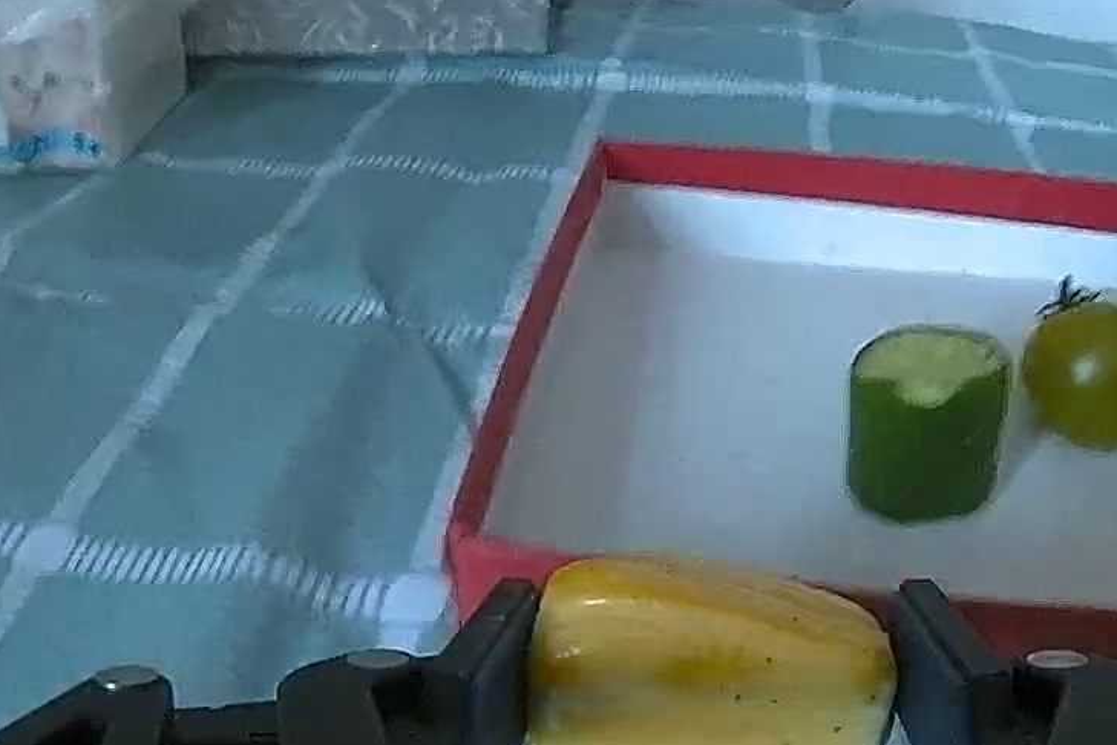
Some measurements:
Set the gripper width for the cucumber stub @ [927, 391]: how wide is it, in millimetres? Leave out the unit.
33
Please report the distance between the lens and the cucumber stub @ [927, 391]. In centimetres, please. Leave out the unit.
22.6
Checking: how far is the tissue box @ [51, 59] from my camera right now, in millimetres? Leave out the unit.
360
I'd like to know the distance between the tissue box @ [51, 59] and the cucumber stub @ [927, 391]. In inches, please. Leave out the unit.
13.1
